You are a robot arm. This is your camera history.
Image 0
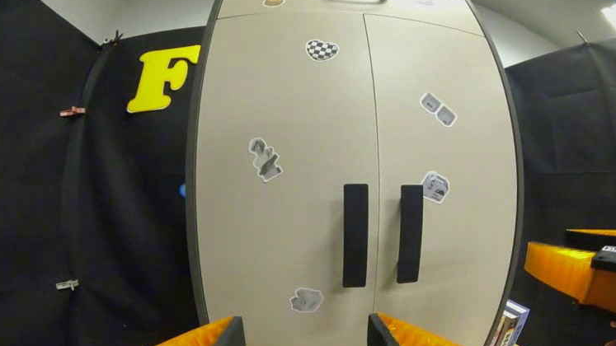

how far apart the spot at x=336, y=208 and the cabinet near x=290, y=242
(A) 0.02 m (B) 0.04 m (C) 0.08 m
C

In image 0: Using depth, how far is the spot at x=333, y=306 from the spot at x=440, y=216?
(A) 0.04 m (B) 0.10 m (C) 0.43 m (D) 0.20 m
D

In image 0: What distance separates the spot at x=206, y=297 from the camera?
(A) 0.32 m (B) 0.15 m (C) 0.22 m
A

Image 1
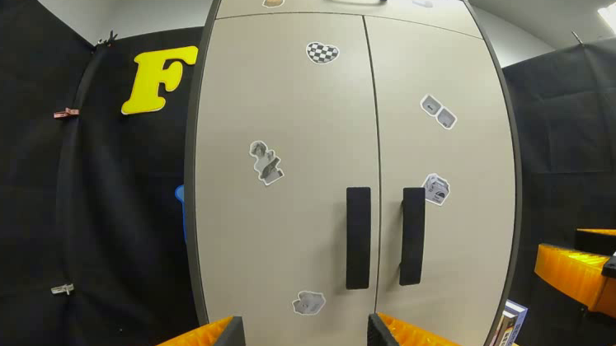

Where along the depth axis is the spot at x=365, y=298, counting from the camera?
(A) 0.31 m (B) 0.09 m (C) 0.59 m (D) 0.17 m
A

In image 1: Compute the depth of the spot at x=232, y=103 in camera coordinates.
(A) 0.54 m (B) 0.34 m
B

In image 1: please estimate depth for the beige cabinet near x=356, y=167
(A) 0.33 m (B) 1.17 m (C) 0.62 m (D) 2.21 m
A

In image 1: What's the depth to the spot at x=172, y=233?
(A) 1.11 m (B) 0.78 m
B

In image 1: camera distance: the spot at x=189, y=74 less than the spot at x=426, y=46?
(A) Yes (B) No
B

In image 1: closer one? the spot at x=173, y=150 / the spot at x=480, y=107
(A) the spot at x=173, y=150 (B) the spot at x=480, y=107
B

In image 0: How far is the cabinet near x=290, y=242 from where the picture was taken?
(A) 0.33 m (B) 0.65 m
A

